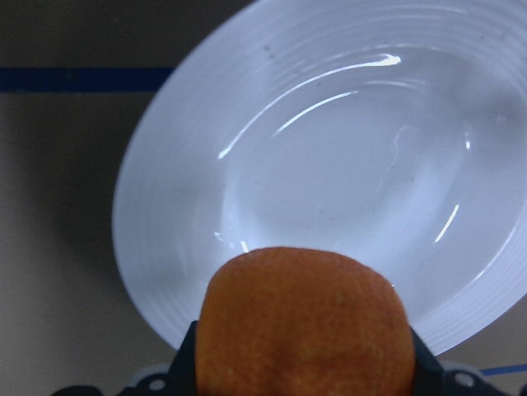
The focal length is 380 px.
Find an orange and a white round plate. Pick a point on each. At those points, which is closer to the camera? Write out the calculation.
Orange: at (299, 322), depth ≈ 10.9 cm
White round plate: at (354, 128), depth ≈ 15.5 cm
Depths: 10.9 < 15.5
Closer to the camera: orange
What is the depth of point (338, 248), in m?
0.190
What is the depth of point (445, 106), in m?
0.155
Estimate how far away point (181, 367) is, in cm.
11.4
